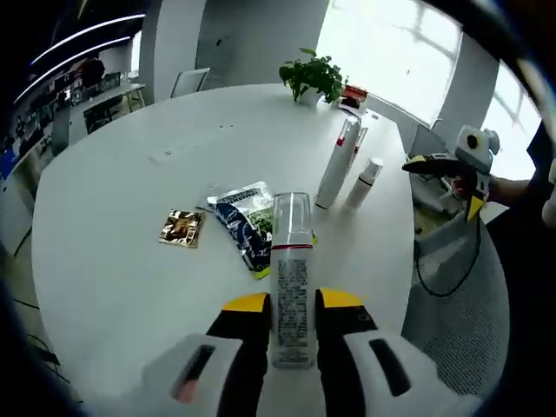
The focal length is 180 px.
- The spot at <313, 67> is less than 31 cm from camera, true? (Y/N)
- N
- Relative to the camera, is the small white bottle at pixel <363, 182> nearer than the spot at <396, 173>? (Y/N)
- Y
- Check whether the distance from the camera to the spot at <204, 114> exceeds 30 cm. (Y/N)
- Y
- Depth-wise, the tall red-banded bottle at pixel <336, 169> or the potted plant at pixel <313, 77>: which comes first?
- the tall red-banded bottle
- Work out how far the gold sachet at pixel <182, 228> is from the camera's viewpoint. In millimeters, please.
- 254 mm
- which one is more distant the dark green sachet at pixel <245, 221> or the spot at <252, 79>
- the spot at <252, 79>
